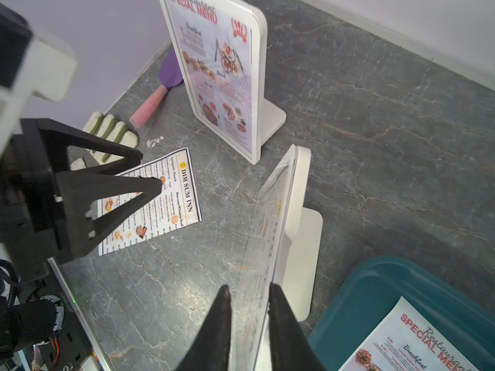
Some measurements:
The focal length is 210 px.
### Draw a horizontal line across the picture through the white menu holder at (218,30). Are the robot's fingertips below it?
yes

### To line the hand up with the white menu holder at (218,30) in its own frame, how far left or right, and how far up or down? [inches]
left: 1.3 in, up: 4.8 in

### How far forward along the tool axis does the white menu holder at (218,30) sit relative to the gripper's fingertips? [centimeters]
19.3 cm

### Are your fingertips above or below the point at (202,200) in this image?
below

